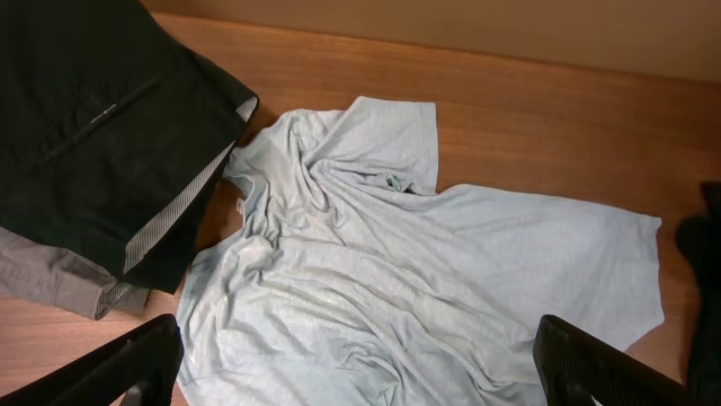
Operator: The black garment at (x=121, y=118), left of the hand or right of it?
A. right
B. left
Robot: B.
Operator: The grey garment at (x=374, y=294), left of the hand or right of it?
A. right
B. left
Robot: A.
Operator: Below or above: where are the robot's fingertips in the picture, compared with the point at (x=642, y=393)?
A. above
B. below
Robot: A.
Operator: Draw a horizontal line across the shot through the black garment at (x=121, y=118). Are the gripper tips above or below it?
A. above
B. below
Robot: B.
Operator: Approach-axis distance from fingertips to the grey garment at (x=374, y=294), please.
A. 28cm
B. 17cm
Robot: A.
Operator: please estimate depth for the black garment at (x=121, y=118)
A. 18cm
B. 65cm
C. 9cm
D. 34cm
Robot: D.
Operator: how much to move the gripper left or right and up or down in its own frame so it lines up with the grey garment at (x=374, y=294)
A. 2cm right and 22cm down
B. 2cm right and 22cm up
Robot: A.
